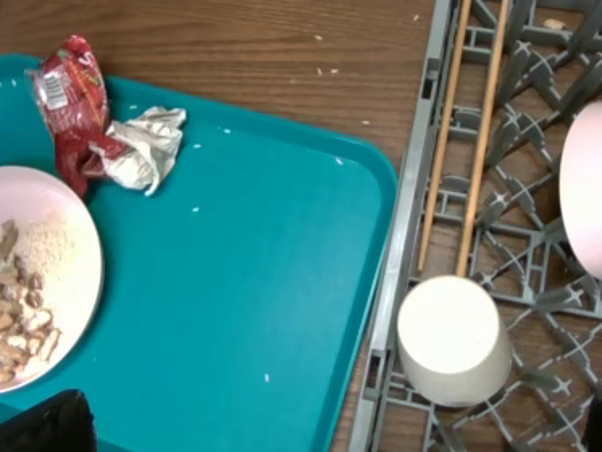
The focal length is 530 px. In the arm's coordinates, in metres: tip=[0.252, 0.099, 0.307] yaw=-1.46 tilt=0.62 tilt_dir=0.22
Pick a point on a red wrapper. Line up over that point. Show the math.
Red wrapper: at (71, 96)
Going straight down, the gripper lands at: (371, 357)
Gap right in the picture: about -0.255 m
Gap up in the picture: about 0.208 m
Picture right, in the arm's axes = (cos(yaw), sin(yaw)) = (cos(-1.46), sin(-1.46)) = (0.111, -0.994)
Picture up, in the arm's axes = (-sin(yaw), cos(yaw)) = (0.994, 0.111)
Move = gap right * picture right + gap up * picture up = -0.255 * (0.111, -0.994) + 0.208 * (0.994, 0.111) = (0.178, 0.277) m
New position = tip + move = (0.252, 0.099) + (0.178, 0.277) = (0.430, 0.376) m
Distance to move = sqrt(0.178^2 + 0.277^2) = 0.329 m
Lined up before moving (within 0.02 m)? 0.329 >= 0.02, so no
